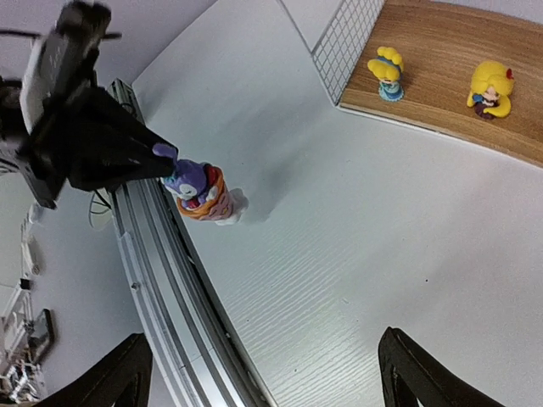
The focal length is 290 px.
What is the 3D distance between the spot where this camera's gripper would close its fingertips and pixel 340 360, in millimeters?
162

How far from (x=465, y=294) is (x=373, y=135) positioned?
0.553 ft

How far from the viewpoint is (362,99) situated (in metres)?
0.271

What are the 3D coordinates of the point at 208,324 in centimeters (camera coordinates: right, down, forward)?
(-6.0, 12.6, 28.4)

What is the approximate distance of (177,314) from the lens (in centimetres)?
30.1

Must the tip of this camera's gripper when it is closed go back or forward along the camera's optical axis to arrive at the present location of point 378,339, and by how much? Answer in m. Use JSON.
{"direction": "forward", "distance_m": 0.116}

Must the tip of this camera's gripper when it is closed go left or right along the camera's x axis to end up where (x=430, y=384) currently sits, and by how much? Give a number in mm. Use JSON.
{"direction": "right", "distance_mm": 44}

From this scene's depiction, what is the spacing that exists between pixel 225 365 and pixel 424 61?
1.215ft

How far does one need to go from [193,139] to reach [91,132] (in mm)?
229

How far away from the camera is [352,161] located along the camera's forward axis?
26.9cm

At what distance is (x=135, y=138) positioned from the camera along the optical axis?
0.634 feet

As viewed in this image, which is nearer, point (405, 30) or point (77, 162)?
point (77, 162)

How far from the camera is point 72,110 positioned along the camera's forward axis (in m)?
0.165

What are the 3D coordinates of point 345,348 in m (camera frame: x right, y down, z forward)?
(0.068, 0.122, 0.220)

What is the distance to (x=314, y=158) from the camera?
0.954ft

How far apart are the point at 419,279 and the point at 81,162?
0.273m

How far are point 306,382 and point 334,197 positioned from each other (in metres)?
0.173

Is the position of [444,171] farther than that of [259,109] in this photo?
No

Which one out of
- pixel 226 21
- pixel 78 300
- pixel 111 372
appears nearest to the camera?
pixel 111 372

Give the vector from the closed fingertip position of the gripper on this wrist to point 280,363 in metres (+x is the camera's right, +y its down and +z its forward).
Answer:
(0.014, 0.095, 0.148)

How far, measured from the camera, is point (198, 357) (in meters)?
0.272

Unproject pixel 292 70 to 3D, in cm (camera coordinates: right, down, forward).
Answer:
(3.4, -16.9, 34.3)

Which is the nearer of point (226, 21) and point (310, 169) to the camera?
point (310, 169)

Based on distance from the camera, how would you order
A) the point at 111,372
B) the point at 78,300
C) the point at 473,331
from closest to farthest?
the point at 111,372 < the point at 473,331 < the point at 78,300

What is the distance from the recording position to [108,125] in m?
0.180

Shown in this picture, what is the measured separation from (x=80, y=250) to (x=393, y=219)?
50.2 centimetres

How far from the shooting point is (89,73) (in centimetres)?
17.9
